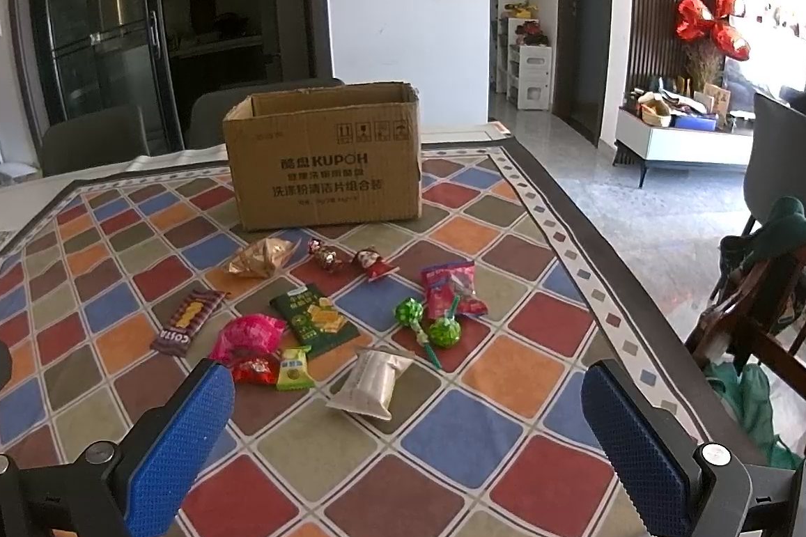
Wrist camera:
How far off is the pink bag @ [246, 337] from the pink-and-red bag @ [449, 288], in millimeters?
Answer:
189
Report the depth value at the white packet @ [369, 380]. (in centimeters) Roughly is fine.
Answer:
30
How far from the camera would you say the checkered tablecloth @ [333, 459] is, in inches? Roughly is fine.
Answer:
10
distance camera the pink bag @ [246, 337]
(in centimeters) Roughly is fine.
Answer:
33
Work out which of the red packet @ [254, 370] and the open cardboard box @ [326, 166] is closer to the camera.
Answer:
red packet
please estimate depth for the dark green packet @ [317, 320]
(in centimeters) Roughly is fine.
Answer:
38
